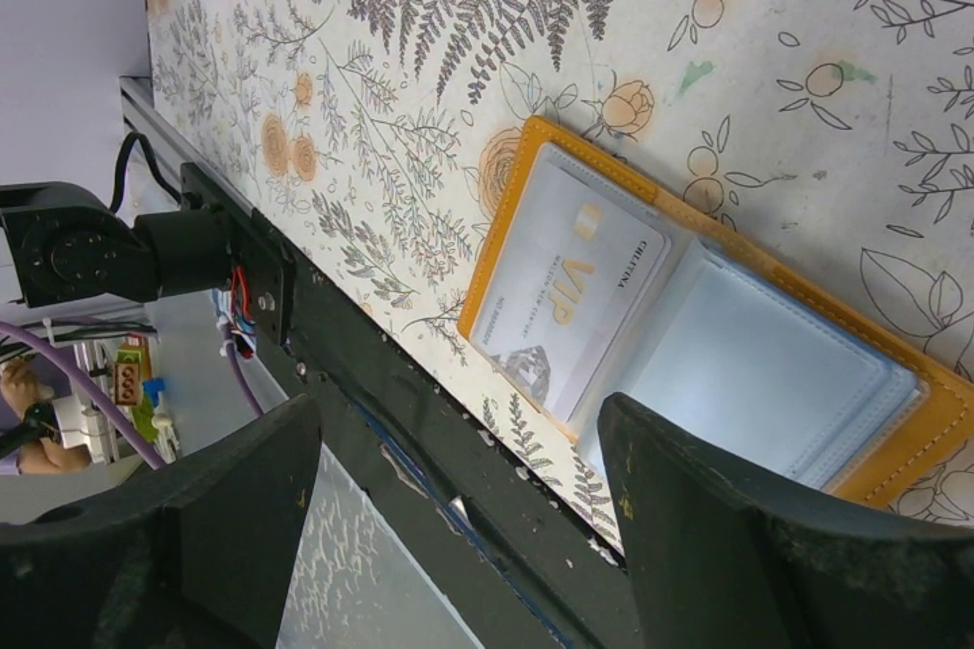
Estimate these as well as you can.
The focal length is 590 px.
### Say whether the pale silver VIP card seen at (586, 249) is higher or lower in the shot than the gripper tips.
The pale silver VIP card seen at (586, 249) is higher in the shot.

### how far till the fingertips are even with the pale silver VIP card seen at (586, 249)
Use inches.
2.7 inches from the fingertips.

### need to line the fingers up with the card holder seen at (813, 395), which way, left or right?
Pretty sure it's right.

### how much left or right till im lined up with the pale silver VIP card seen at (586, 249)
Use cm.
Probably 4.3 centimeters right.

